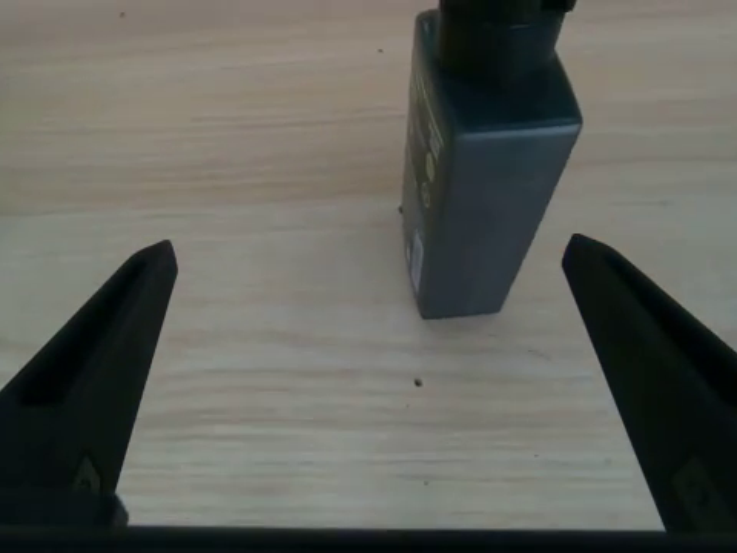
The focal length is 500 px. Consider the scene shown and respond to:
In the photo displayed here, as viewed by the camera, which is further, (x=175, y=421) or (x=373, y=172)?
(x=373, y=172)

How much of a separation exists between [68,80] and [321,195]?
199 millimetres

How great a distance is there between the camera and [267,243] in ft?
0.789

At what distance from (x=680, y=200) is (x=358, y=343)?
179 millimetres

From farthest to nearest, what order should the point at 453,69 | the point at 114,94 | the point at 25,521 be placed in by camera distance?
the point at 114,94, the point at 453,69, the point at 25,521

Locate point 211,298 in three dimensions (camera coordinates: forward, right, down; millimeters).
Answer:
(221, -71, 10)

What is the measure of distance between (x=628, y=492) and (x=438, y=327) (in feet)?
0.297

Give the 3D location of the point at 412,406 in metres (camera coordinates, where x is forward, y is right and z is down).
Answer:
(0.199, 0.017, 0.051)

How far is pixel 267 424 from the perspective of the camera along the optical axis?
0.191 m

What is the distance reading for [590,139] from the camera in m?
0.283

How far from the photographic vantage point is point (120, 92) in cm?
30.4

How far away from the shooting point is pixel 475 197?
15.5cm

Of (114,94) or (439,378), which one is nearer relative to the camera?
(439,378)

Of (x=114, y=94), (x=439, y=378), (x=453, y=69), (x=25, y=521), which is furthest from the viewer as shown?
(x=114, y=94)

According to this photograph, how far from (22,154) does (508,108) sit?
0.892 ft

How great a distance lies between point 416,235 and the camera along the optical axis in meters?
0.197

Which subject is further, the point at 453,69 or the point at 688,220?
the point at 688,220

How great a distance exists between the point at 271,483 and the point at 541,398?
0.360ft

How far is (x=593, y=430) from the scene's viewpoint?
0.197 metres

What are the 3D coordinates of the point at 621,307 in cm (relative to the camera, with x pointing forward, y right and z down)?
(10.2, 5.0, 0.6)

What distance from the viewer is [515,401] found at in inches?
7.96

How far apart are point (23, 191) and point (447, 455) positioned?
0.251 metres

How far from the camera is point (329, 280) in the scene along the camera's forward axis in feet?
0.753
